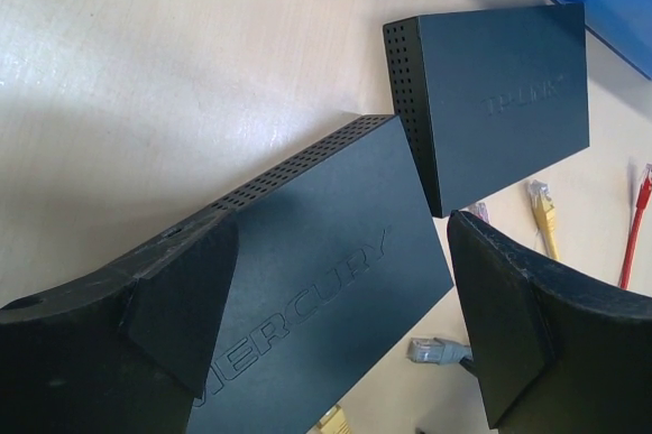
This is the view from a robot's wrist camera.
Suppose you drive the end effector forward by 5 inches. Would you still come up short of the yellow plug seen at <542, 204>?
Nope.
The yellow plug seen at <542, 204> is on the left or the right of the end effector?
Right.
